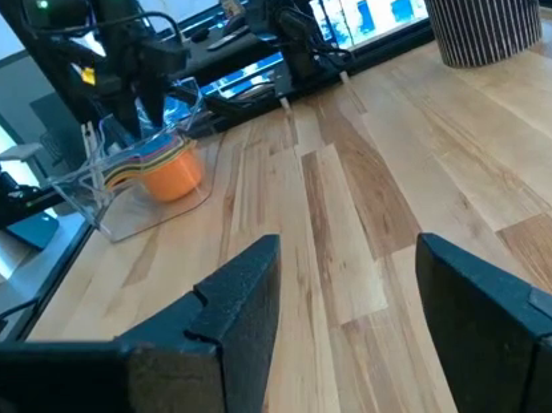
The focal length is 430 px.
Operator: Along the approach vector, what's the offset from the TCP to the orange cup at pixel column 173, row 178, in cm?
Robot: Around 38.7 cm.
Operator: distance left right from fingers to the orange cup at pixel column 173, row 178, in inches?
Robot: 7.0 in left.
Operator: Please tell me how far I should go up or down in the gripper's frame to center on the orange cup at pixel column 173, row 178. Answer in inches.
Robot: 4.9 in down.
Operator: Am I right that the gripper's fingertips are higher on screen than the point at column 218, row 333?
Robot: Yes.
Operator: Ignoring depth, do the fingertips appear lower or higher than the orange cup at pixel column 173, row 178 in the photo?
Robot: Lower.
